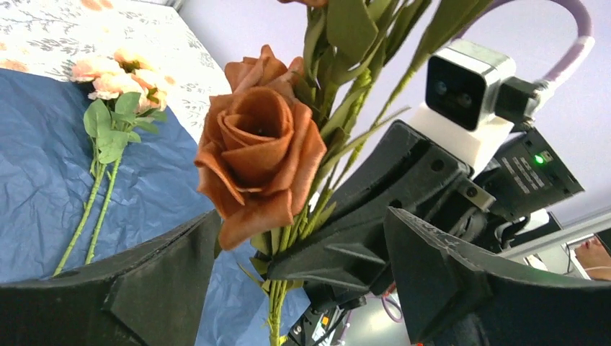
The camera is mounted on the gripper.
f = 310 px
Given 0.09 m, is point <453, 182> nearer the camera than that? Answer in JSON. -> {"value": false}
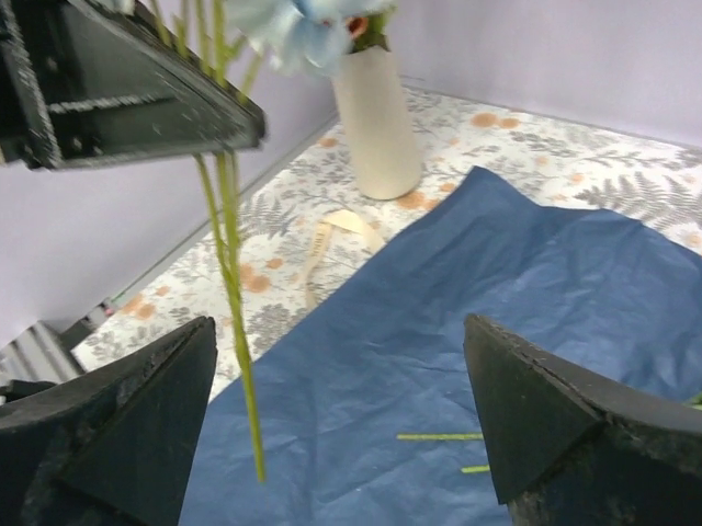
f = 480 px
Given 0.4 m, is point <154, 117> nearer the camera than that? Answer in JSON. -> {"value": true}
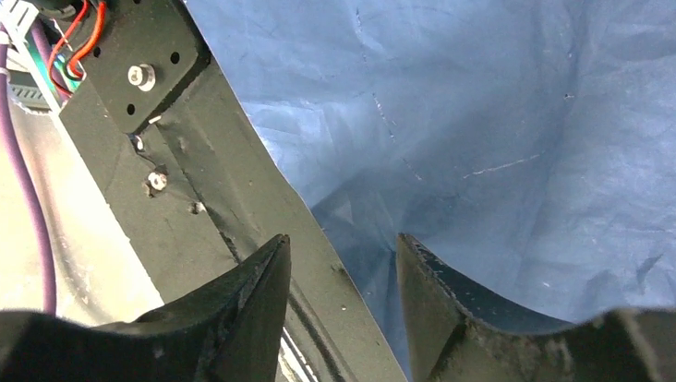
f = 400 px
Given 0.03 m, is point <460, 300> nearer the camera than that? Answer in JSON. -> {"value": false}
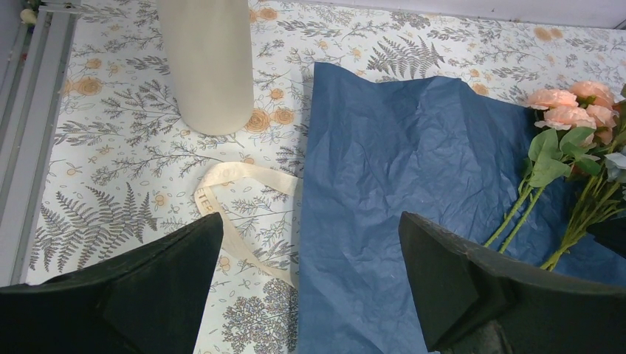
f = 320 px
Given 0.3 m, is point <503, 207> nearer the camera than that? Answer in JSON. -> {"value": false}
